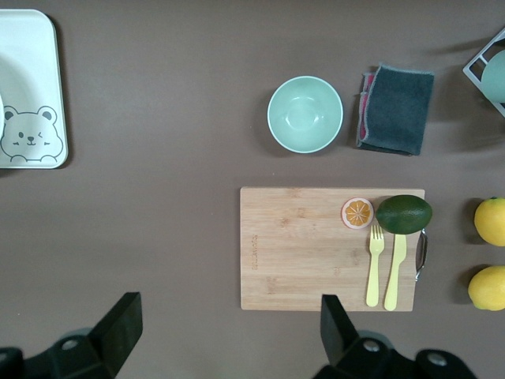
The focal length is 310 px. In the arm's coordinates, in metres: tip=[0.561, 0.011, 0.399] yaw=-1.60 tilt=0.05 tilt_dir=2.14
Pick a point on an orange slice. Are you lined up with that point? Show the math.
Orange slice: at (358, 209)
Where the gripper would land: (254, 193)
Error right in the image ≈ 0.185 m
Error up in the image ≈ -0.030 m
Image right, in the arm's axes = (cos(yaw), sin(yaw)) = (cos(-1.60), sin(-1.60)) = (-0.029, -1.000)
Image up, in the arm's axes = (-sin(yaw), cos(yaw)) = (1.000, -0.029)
Move = error right · image right + error up · image up = 0.185 · (-0.029, -1.000) + (-0.030) · (1.000, -0.029) = (-0.035, -0.184) m
Target = tip + move = (0.561, 0.011) + (-0.035, -0.184) = (0.526, -0.173) m
Distance to move = √((-0.035)² + (-0.184)²) = 0.187 m
Lined up (within 0.02 m)? 0.187 ≥ 0.02, so no
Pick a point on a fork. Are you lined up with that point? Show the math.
Fork: at (375, 233)
Where the gripper would land: (254, 193)
Error right in the image ≈ 0.218 m
Error up in the image ≈ -0.073 m
Image right, in the arm's axes = (cos(yaw), sin(yaw)) = (cos(-1.60), sin(-1.60)) = (-0.029, -1.000)
Image up, in the arm's axes = (-sin(yaw), cos(yaw)) = (1.000, -0.029)
Move = error right · image right + error up · image up = 0.218 · (-0.029, -1.000) + (-0.073) · (1.000, -0.029) = (-0.079, -0.216) m
Target = tip + move = (0.561, 0.011) + (-0.079, -0.216) = (0.482, -0.205) m
Distance to move = √((-0.079)² + (-0.216)²) = 0.230 m
Lined up (within 0.02 m)? 0.230 ≥ 0.02, so no
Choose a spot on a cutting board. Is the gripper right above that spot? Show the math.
Cutting board: at (301, 254)
Where the gripper would land: (254, 193)
Error right in the image ≈ 0.084 m
Error up in the image ≈ -0.116 m
Image right, in the arm's axes = (cos(yaw), sin(yaw)) = (cos(-1.60), sin(-1.60)) = (-0.029, -1.000)
Image up, in the arm's axes = (-sin(yaw), cos(yaw)) = (1.000, -0.029)
Move = error right · image right + error up · image up = 0.084 · (-0.029, -1.000) + (-0.116) · (1.000, -0.029) = (-0.118, -0.081) m
Target = tip + move = (0.561, 0.011) + (-0.118, -0.081) = (0.443, -0.070) m
Distance to move = √((-0.118)² + (-0.081)²) = 0.143 m
Lined up (within 0.02 m)? 0.143 ≥ 0.02, so no
